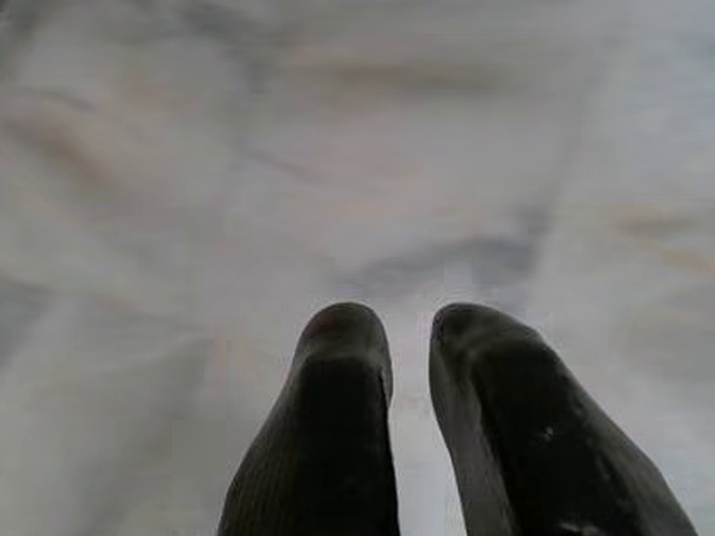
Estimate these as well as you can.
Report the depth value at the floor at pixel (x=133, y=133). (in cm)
Somewhere near 77.7 centimeters.
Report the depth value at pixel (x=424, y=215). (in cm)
Somewhere near 73.1 centimeters.
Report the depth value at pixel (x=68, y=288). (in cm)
Somewhere near 74.1 centimeters.
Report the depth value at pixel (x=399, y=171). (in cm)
Somewhere near 75.1 centimeters.
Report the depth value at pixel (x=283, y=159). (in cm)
Somewhere near 76.1 centimeters.
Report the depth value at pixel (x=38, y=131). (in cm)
Somewhere near 78.6 centimeters.
